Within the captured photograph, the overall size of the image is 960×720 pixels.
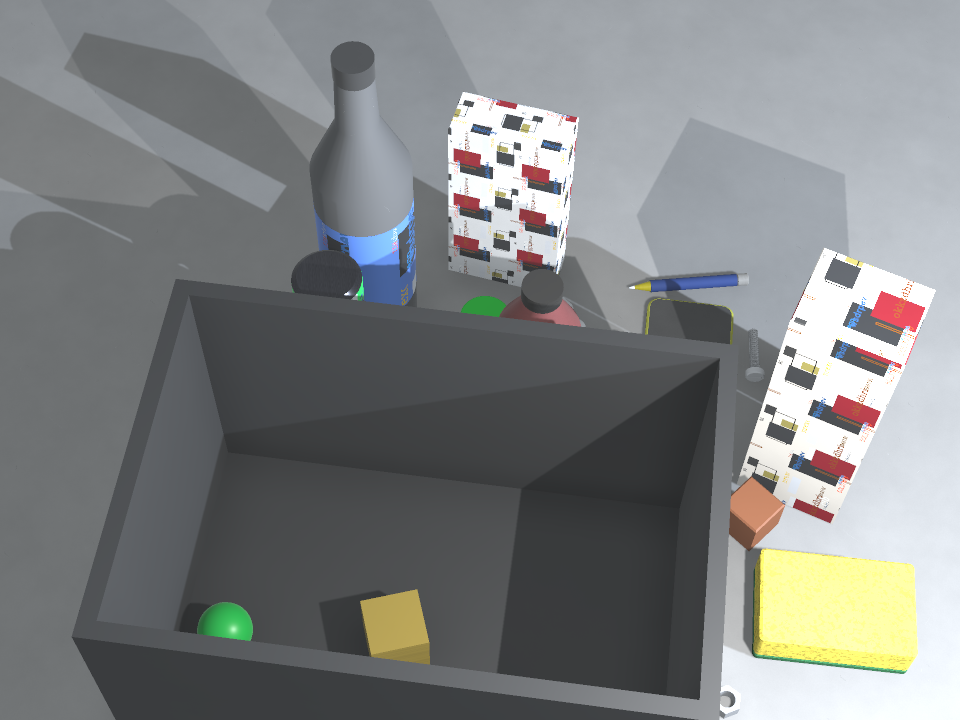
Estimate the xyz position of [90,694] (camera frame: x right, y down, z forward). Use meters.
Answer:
(-0.281, 0.241, 1.128)

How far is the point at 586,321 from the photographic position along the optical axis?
51.49 inches

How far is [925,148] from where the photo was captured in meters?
1.414

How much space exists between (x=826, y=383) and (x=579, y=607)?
254mm

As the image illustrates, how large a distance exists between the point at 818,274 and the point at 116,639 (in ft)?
1.678

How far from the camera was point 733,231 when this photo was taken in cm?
136.1

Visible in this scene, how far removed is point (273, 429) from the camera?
3.909ft

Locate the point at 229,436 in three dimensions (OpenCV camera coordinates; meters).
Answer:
(-0.194, 0.059, 1.210)

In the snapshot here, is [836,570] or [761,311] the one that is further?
[761,311]

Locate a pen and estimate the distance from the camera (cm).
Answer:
(693, 283), 131.9 cm

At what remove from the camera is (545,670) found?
114.0cm

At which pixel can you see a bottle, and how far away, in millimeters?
(365,184), 1125 millimeters

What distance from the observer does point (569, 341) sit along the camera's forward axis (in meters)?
1.036

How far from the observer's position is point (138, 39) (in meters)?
1.472

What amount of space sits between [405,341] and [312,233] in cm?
32.0

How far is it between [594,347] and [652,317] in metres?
0.273

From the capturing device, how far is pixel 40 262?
1.332 meters

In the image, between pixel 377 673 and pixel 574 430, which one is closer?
pixel 377 673

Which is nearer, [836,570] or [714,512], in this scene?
[714,512]
